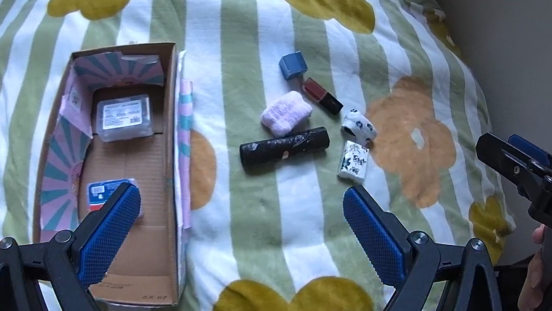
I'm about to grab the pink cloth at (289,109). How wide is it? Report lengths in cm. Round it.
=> Around 5 cm across.
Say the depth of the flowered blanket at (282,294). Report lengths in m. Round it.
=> It's about 0.28 m away.
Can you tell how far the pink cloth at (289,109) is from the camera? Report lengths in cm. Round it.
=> I'd say 40 cm.
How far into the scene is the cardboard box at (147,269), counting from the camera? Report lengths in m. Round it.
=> Its depth is about 0.27 m.
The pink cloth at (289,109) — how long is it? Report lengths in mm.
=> 77 mm, roughly.
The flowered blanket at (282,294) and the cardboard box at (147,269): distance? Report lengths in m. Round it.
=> Approximately 0.20 m.
